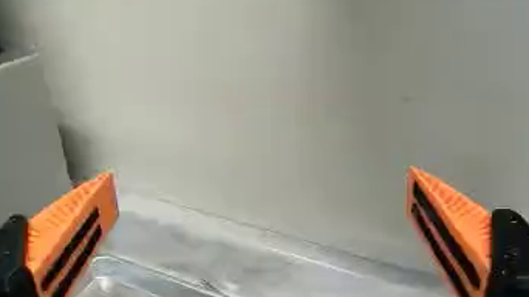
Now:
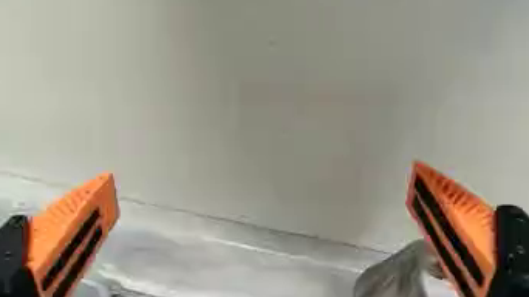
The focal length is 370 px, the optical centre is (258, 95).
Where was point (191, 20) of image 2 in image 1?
[342, 83]
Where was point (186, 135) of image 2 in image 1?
[320, 173]
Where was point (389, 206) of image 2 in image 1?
hidden
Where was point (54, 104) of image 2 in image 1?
[210, 143]
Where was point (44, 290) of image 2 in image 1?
on the gripper
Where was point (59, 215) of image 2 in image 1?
on the gripper
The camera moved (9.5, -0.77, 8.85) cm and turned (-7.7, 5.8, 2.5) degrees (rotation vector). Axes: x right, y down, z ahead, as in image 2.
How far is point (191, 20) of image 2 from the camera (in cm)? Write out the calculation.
Match in image 1: (342, 83)
Lens distortion: small
Corrected for the turn = (342, 83) rotated by (7.7, -5.8, -2.5) degrees = (303, 30)
Disparity in x = 303 - 191 = 112 px
Pixels from centre = 303 - 258 = 45 px
Depth = (focal length * move right - pixels from centre * move ahead) / disparity = (370 * 9.5 - 45 * 8.85) / 112 = (3515 - 398.25) / 112 = 3116.75 / 112 = 27.8 cm
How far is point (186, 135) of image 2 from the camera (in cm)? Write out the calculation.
Match in image 1: (320, 173)
Lens distortion: small
Corrected for the turn = (320, 173) rotated by (7.7, -5.8, -2.5) degrees = (283, 120)
Disparity in x = 283 - 186 = 97 px
Pixels from centre = 283 - 258 = 25 px
Depth = (focal length * move right - pixels from centre * move ahead) / disparity = (370 * 9.5 - 25 * 8.85) / 97 = (3515 - 221.25) / 97 = 3293.75 / 97 = 34.0 cm
